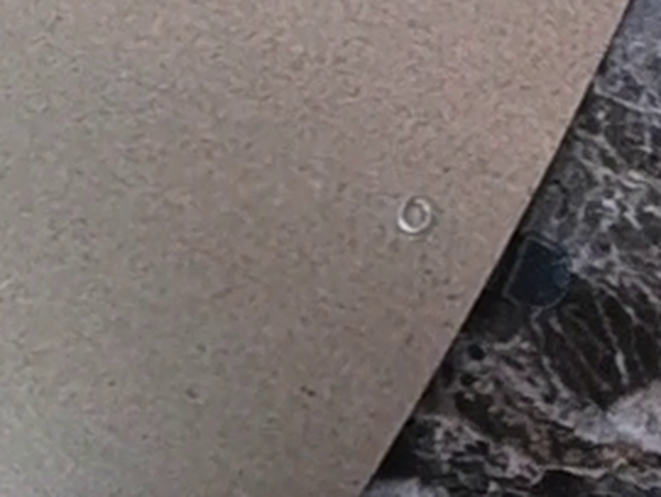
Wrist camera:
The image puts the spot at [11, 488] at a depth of 10 centimetres.
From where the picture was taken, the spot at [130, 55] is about 11 centimetres away.
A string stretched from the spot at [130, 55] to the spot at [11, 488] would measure 6 centimetres.
